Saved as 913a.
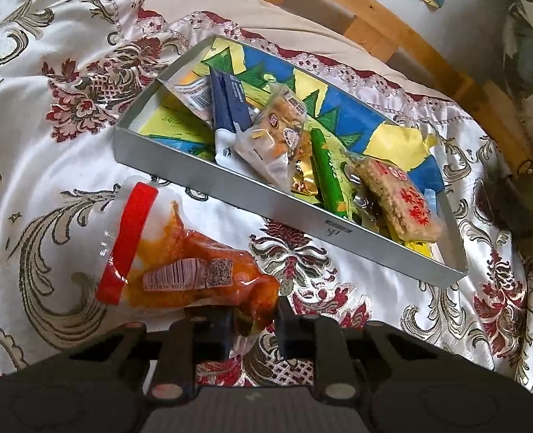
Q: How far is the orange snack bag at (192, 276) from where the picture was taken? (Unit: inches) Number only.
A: 5.1
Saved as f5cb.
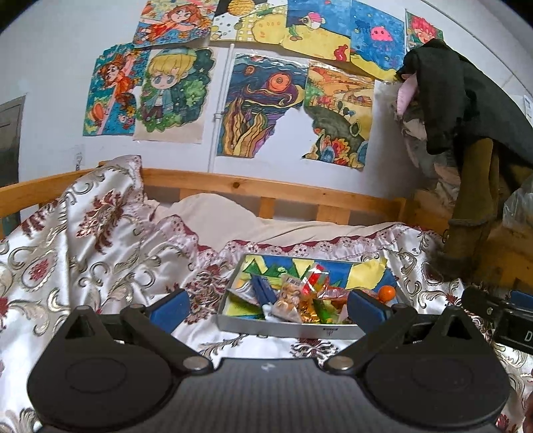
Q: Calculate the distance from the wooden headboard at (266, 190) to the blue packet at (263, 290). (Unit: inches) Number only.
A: 15.4
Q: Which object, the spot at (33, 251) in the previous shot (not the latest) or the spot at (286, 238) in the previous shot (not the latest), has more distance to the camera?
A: spot at (286, 238) in the previous shot (not the latest)
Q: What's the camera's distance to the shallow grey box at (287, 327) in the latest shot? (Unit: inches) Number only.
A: 14.5
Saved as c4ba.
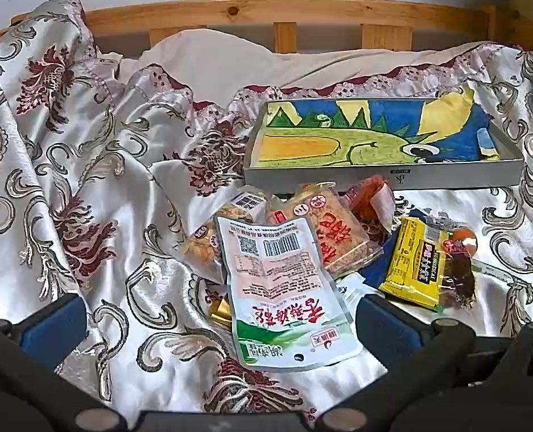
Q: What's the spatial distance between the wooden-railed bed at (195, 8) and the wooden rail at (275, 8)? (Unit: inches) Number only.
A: 6.5
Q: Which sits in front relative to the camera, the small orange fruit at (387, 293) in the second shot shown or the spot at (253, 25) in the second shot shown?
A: small orange fruit at (387, 293) in the second shot shown
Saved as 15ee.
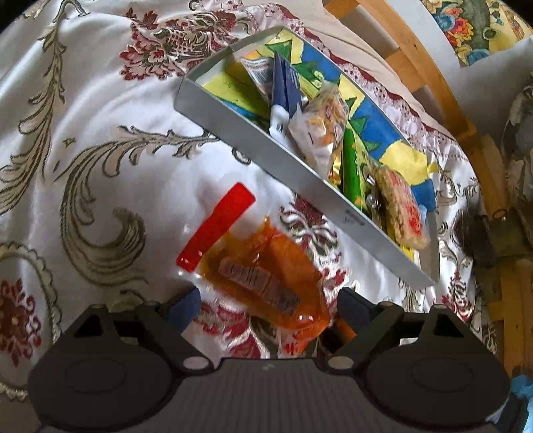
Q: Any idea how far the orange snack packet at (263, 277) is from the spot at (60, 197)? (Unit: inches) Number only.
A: 5.1
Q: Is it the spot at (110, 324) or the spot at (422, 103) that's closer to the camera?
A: spot at (110, 324)
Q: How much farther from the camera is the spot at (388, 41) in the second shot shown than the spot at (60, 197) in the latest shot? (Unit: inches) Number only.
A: 23.0
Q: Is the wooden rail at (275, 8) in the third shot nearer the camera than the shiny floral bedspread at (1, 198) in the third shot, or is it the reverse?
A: shiny floral bedspread
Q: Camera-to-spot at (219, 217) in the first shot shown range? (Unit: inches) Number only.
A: 8.5
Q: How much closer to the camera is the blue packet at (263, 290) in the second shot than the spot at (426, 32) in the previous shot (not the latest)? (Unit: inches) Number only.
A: 14.4
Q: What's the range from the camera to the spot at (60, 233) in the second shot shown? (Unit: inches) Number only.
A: 11.6
